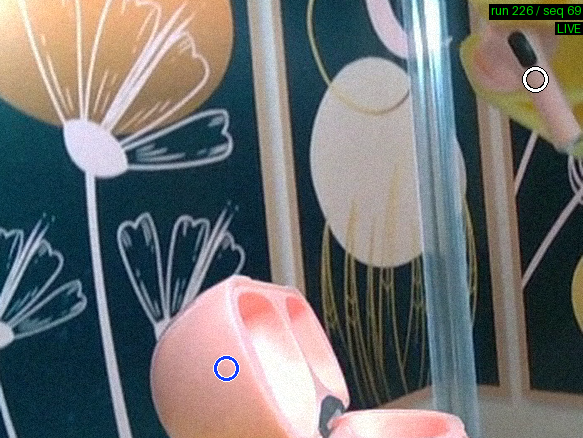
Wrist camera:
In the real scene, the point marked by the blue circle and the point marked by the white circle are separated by 8.3 centimeters, point to point.
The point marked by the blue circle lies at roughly 7.6 centimeters from the camera.
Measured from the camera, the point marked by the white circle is 12.2 centimeters away.
